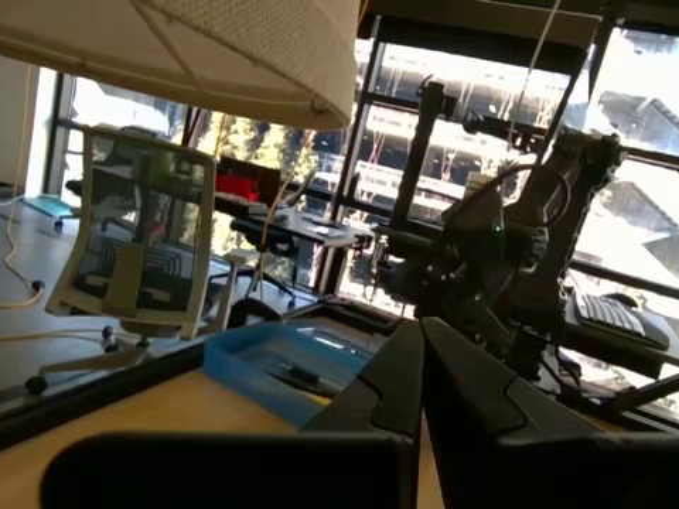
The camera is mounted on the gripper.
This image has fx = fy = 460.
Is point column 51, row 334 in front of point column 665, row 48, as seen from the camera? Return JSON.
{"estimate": true}
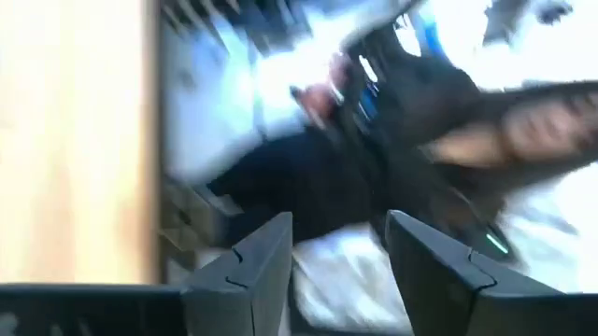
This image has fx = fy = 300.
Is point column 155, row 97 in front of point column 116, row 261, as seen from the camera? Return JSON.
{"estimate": false}
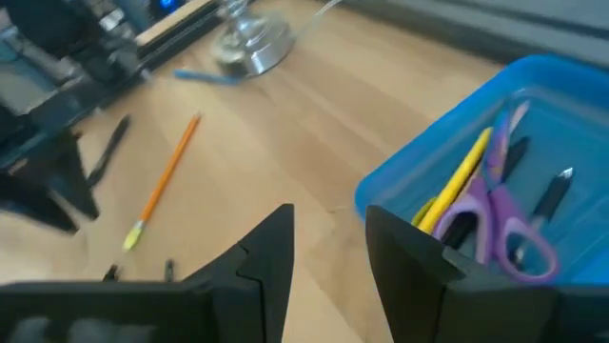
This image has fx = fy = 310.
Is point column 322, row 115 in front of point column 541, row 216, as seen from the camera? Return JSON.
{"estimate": false}
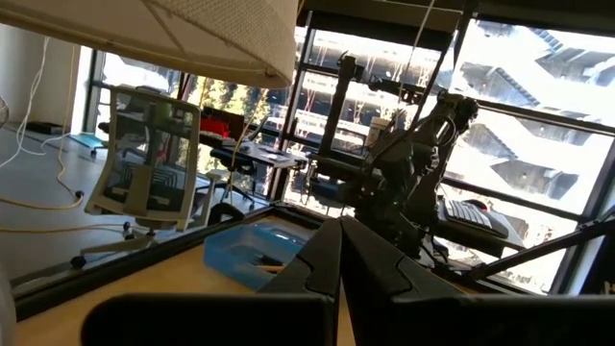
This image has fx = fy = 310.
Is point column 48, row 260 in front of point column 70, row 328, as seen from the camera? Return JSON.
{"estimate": false}
